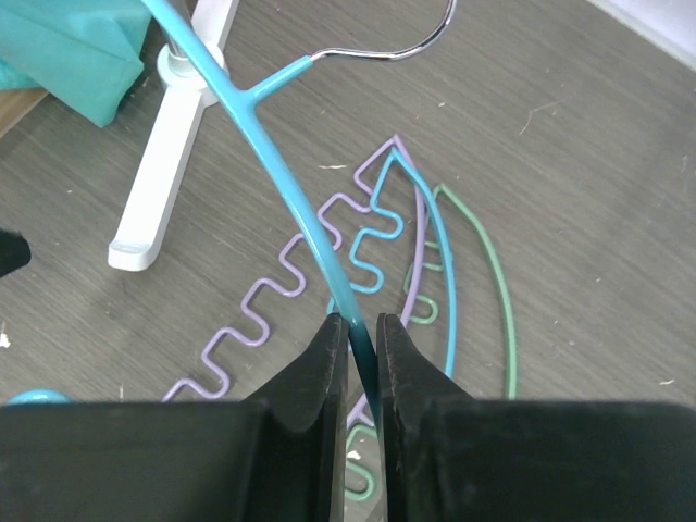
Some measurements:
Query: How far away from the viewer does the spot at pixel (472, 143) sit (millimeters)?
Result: approximately 435 millimeters
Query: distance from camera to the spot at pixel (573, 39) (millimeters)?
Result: approximately 474 millimeters
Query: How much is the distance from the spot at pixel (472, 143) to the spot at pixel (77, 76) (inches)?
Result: approximately 12.6 inches
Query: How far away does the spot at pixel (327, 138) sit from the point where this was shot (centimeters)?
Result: approximately 42.8 centimeters
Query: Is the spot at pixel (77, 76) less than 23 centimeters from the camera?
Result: no
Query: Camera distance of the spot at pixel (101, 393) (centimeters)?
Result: approximately 36.2 centimeters
